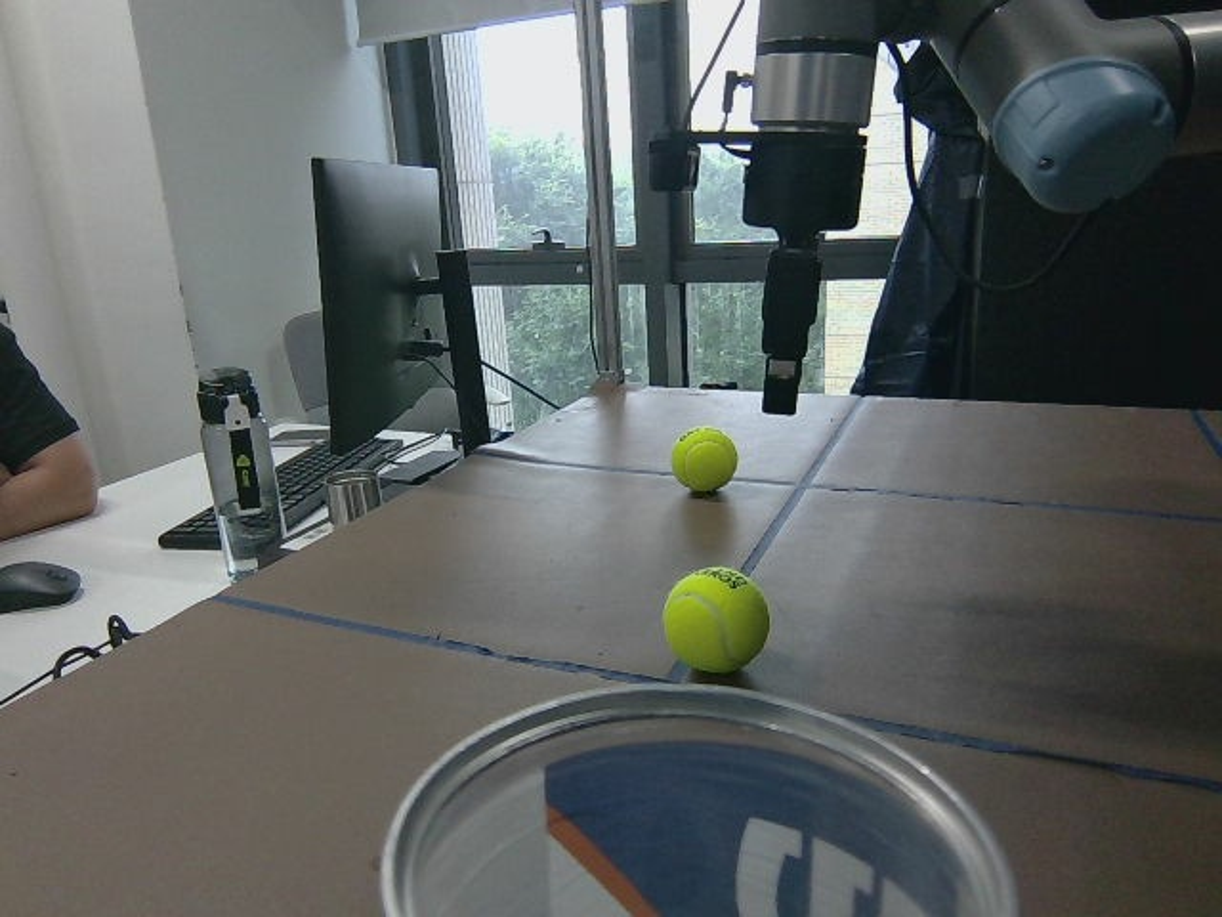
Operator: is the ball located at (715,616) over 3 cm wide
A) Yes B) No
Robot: A
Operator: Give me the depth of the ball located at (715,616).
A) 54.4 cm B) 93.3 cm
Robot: A
